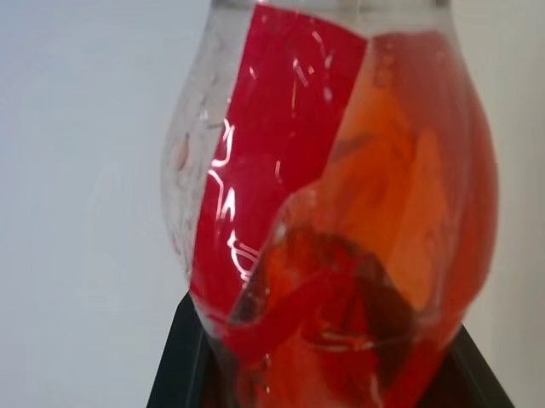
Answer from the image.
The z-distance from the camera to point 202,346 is 61 mm.
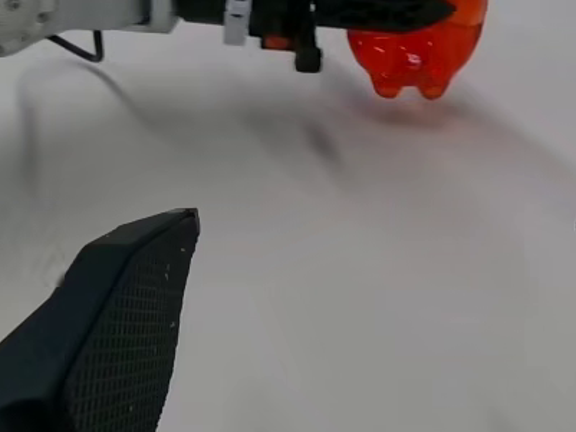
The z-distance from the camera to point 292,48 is 300 mm.
